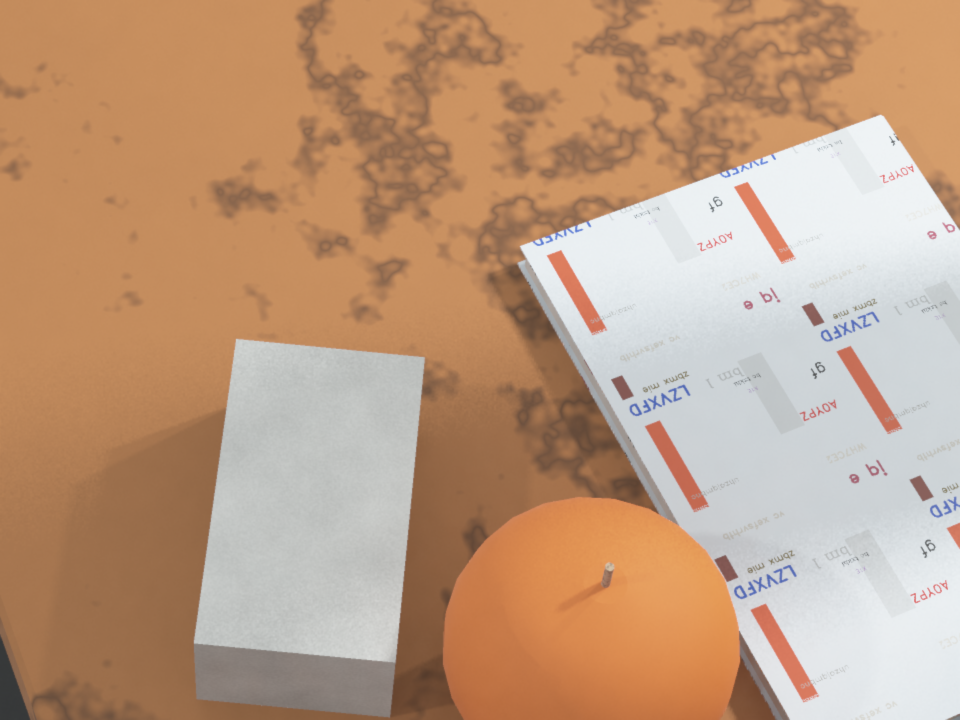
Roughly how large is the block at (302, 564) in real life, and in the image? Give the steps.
True size ≈ 10.7 cm
Endpoints: (289, 707), (324, 348)
Size in pixels = √((324 - 289)² + (707 - 348)²) = 361 px
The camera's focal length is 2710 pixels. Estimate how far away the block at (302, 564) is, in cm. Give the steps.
Distance = focal length · true size / size in pixels = 2710 · 10.7 / 361 = 80.3 cm
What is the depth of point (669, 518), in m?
0.829
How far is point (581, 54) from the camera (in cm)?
92.2
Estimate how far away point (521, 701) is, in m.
0.730
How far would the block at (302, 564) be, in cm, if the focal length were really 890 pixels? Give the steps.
Distance = focal length · true size / size in pixels = 890 · 10.7 / 361 = 26.4 cm
